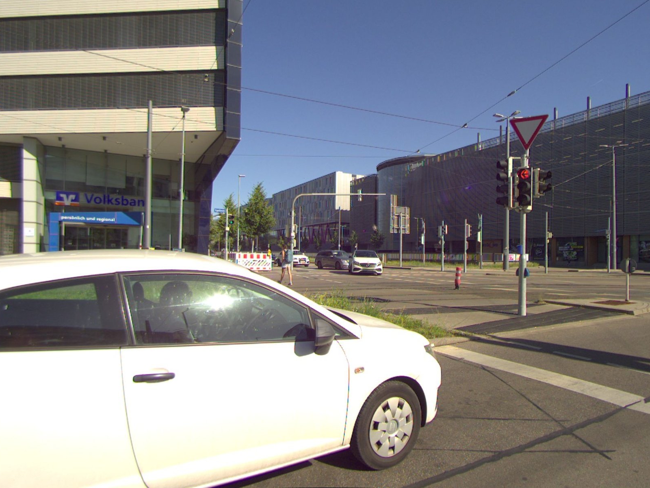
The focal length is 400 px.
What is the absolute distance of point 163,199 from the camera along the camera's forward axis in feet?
108

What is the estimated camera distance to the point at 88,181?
30.6 meters

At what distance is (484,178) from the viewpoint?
78451 millimetres

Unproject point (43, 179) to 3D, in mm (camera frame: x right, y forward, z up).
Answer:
(-20130, 28818, 4380)

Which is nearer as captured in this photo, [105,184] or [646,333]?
[646,333]

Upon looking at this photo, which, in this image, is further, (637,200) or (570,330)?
(637,200)

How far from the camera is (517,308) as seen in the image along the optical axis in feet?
29.5

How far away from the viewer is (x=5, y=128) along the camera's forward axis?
26.2 meters

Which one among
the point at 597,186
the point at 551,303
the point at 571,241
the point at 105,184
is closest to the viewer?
the point at 551,303

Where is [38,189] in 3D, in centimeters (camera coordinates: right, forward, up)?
(-2012, 2835, 369)

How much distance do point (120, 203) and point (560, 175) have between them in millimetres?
64179

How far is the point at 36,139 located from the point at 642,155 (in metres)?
69.2

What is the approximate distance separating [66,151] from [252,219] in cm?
1472

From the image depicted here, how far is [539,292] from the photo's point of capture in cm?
1326

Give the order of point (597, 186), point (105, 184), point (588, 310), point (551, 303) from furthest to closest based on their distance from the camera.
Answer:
point (597, 186) > point (105, 184) > point (551, 303) > point (588, 310)

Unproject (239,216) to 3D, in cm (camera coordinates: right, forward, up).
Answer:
(-764, 3562, 236)

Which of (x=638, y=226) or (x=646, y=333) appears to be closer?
(x=646, y=333)

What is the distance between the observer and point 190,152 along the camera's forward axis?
31.3 m

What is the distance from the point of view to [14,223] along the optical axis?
95.1 feet

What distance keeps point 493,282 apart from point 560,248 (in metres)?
57.1

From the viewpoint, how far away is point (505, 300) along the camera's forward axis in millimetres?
11012

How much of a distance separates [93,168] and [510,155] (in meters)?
31.0

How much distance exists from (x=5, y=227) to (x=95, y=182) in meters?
6.72
